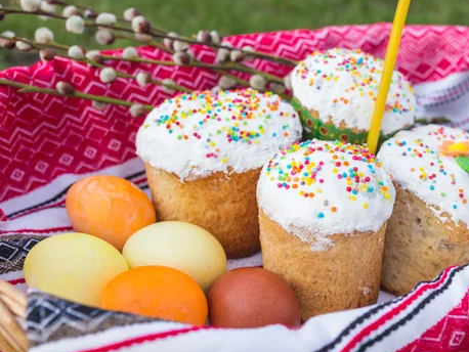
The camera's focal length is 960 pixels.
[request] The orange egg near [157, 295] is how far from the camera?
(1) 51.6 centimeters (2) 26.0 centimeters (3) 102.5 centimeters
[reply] 1
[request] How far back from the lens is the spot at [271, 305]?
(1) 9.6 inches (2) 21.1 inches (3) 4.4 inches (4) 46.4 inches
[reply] 2
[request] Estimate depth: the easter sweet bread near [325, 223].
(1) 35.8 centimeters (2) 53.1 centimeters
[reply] 2
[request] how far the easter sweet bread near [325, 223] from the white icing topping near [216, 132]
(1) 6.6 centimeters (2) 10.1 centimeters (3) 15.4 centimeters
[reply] 2
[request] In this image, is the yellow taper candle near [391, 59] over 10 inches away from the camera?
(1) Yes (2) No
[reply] 1
